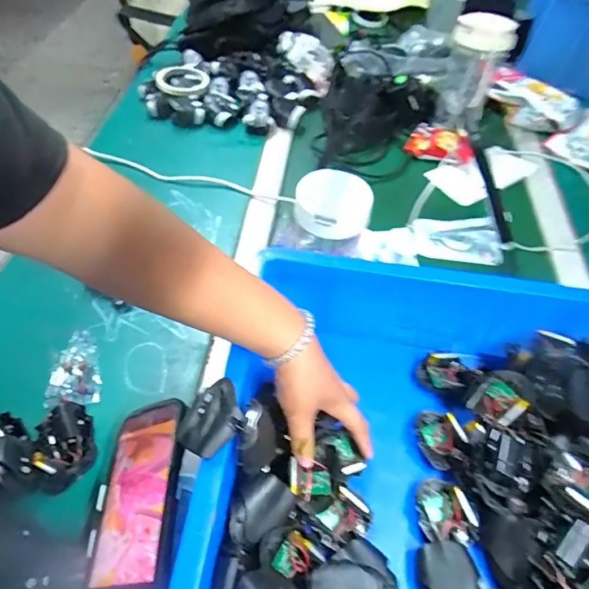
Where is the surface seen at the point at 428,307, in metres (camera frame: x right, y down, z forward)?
(0.146, 0.015, 0.498)

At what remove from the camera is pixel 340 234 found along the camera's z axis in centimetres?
48.4

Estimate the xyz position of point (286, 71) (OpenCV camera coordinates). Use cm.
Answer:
(-1.6, -44.5, 91.0)

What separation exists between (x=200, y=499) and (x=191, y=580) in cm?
5.0

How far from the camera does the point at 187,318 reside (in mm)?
352

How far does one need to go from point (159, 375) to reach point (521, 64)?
959 mm

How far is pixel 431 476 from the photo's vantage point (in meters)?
0.442

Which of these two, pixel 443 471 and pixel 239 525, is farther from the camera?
pixel 443 471

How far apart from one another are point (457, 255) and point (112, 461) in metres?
0.523

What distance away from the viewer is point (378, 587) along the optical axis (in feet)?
1.116

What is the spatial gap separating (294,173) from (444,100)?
304mm

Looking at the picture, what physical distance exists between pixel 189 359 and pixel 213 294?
0.193 meters

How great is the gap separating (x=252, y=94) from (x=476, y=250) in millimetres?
481

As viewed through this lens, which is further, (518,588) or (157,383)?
(157,383)

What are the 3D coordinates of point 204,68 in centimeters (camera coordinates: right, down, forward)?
(-17.6, -44.2, 88.4)

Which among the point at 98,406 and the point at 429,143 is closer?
the point at 98,406

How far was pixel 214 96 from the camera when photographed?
32.24 inches

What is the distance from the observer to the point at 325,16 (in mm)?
1045

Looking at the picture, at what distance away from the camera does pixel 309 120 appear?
813mm

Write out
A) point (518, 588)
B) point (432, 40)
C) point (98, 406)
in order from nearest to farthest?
point (518, 588)
point (98, 406)
point (432, 40)

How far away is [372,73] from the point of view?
2.729 feet

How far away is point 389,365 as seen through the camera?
52.9 centimetres

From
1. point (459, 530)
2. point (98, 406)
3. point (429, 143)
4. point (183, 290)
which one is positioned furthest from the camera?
point (429, 143)
